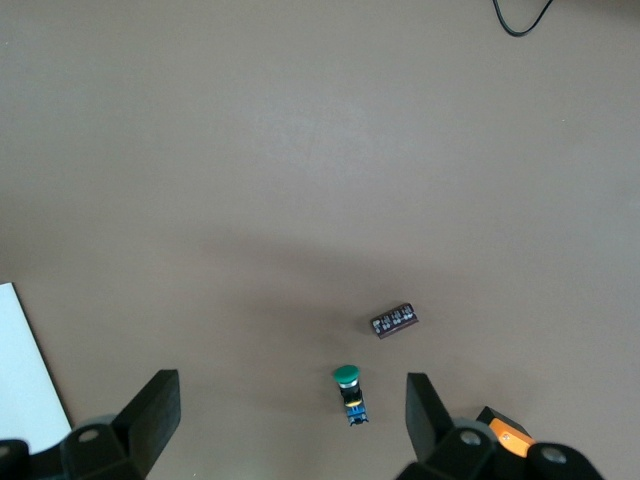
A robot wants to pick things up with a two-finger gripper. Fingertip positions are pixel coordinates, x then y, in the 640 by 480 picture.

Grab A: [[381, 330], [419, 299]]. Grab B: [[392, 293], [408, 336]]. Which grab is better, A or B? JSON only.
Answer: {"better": "B", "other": "finger_hits_object"}

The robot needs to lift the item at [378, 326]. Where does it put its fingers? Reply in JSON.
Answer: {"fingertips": [[366, 328], [417, 301]]}

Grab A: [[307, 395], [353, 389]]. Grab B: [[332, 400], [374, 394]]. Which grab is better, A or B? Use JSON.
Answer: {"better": "B", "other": "finger_hits_object"}

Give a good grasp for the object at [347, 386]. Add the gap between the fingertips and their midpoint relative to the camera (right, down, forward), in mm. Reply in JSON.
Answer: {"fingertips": [[335, 393], [368, 388]], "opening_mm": 50, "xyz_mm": [44, 224, 577]}

